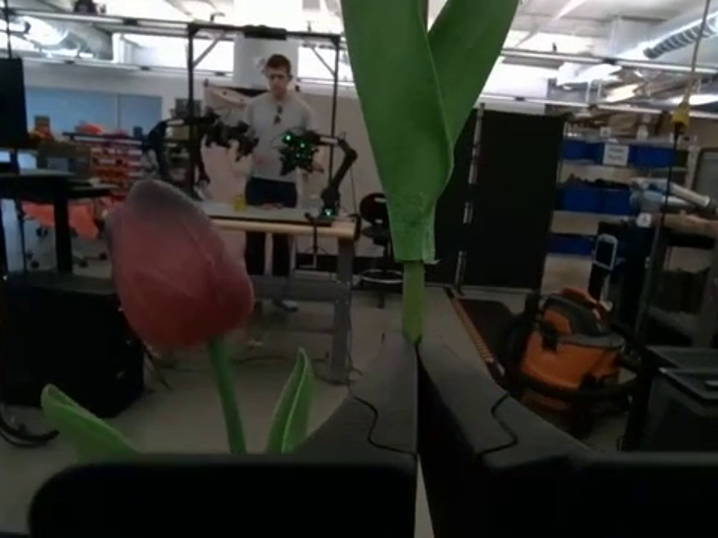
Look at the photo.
Does the spot at (606, 82) lie beyond 3.6m of the camera? Return a boolean.
Answer: true
How far are the spot at (207, 383) and the spot at (431, 65) from each other?
Answer: 2.55m
Can you see whether the spot at (424, 377) or the spot at (331, 287) is farther from the camera?
Answer: the spot at (331, 287)
